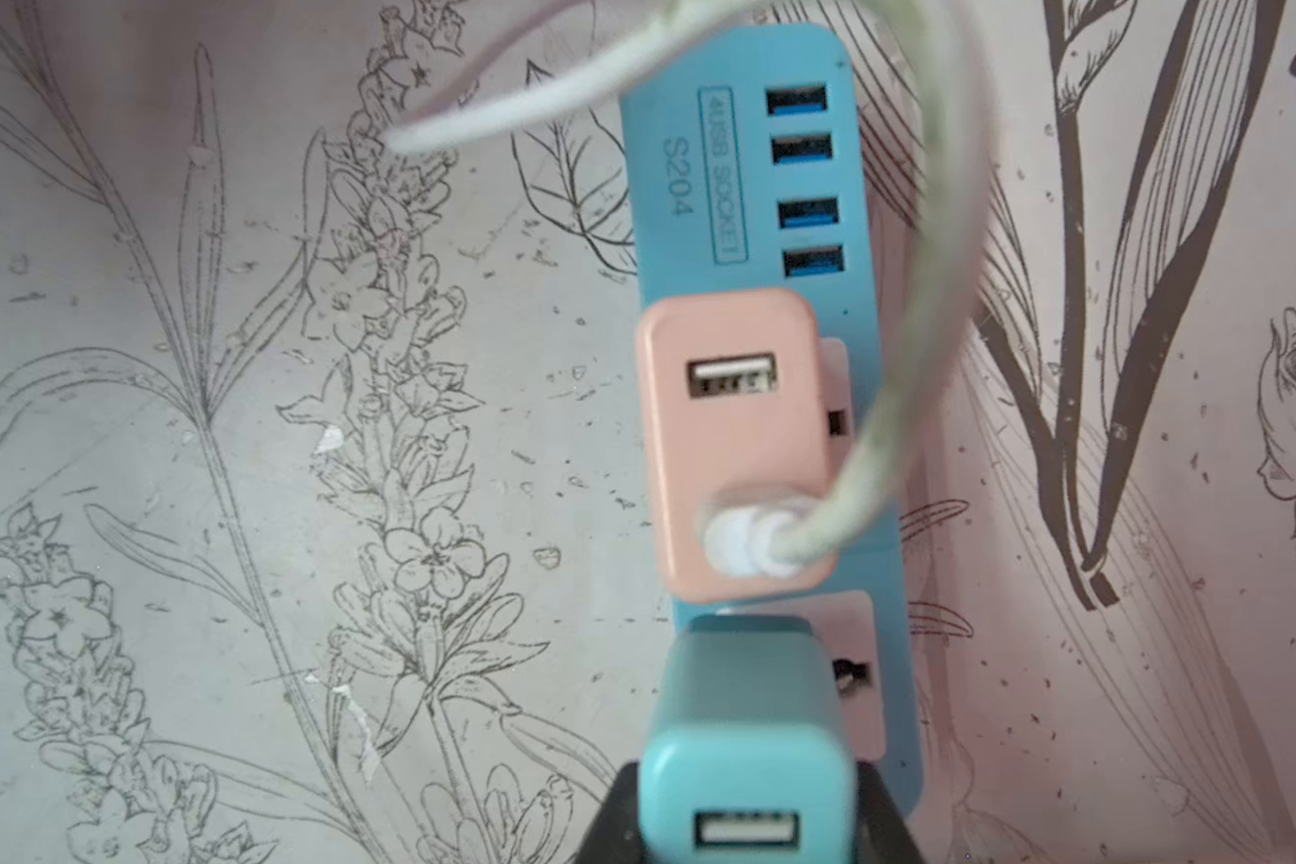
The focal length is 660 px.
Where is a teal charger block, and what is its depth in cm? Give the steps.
Pixel: (745, 771)
Edges: (640, 820), (855, 822)
Size in pixels = √((855 - 640)² + (822 - 820)²) = 215 px
Real size ≈ 2.4 cm
Distance from the camera = focal length × real size / size in pixels = 660 × 2.4 / 215 = 7.4 cm
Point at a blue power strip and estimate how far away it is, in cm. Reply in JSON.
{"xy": [745, 168], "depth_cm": 13.2}
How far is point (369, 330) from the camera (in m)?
0.16
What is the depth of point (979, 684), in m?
0.17
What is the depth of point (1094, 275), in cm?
17.4
